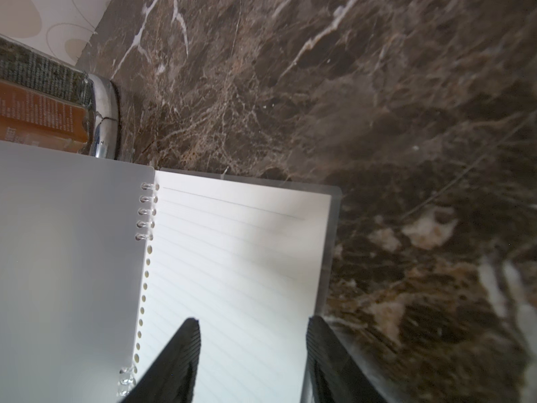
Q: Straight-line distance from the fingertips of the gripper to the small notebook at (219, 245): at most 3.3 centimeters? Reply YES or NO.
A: NO
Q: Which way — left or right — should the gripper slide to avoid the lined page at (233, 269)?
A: right
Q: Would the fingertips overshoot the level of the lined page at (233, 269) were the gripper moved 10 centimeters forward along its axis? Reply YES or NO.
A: YES
